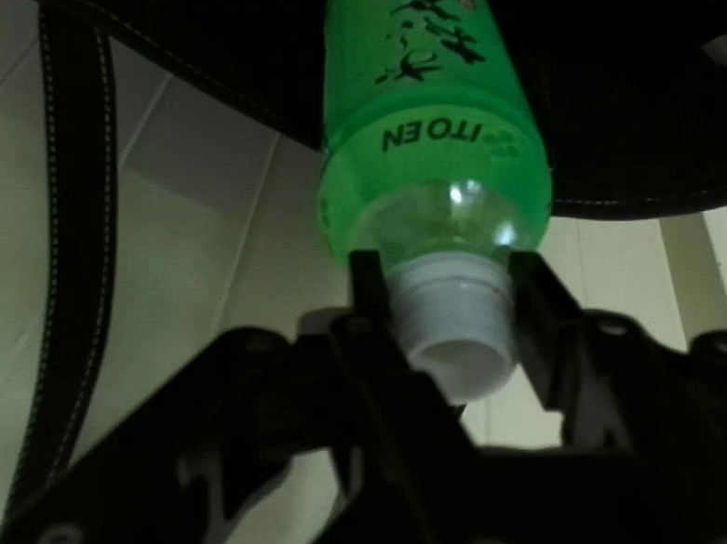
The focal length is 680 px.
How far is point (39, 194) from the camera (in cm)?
38.6
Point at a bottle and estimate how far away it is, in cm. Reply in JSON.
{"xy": [435, 195], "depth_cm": 16.3}
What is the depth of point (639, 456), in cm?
8.7
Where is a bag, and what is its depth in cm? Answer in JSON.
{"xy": [699, 37], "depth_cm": 37.2}
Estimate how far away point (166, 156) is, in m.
0.428
